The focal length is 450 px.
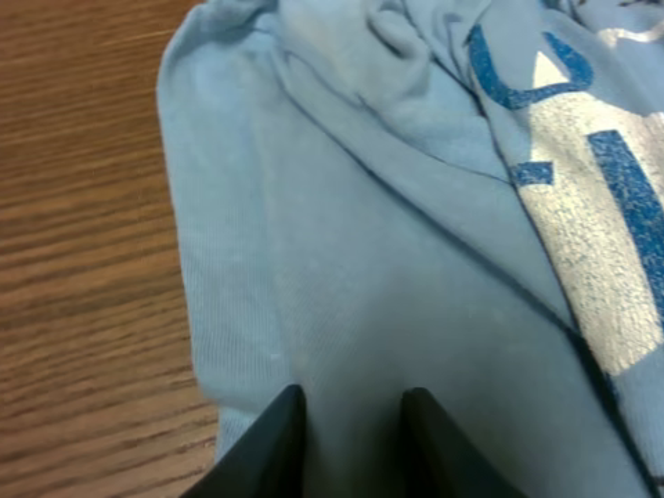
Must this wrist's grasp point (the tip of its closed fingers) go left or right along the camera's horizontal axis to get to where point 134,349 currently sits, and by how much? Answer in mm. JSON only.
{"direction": "left", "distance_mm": 52}

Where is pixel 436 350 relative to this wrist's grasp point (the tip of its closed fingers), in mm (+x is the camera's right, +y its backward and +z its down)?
(19, -6, -11)

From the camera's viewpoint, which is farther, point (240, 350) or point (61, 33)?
point (61, 33)

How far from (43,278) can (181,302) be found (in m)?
0.037

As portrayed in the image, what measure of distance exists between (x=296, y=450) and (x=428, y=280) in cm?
4.7

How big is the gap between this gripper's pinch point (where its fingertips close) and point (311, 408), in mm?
10

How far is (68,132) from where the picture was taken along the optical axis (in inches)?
5.41

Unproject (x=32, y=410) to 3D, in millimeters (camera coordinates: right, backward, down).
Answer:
(-69, -106, 37)

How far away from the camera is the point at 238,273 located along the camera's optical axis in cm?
11.2

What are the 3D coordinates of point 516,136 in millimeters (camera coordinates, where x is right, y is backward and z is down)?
(43, -103, -26)

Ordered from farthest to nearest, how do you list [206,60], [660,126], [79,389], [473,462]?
[206,60]
[79,389]
[660,126]
[473,462]

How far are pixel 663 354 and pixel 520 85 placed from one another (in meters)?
0.065

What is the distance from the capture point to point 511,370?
0.096 m

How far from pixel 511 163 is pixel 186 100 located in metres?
0.093

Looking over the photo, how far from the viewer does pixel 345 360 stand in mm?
101

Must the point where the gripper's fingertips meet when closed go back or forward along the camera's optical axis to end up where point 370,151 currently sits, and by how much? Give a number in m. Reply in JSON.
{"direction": "forward", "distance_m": 0.021}

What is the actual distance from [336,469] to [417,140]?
0.079 m

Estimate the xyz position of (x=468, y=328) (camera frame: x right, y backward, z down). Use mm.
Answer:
(31, -101, 18)

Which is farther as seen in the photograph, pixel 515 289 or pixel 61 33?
pixel 61 33

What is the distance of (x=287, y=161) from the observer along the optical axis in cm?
12.1

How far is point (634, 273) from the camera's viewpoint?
0.269 ft

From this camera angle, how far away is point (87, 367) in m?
0.110

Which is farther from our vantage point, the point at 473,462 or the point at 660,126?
the point at 660,126

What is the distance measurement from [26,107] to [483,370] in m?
0.152

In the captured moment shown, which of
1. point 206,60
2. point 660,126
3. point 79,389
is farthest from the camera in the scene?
point 206,60

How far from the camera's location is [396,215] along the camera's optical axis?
0.369 ft

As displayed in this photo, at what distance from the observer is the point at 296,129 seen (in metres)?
0.125
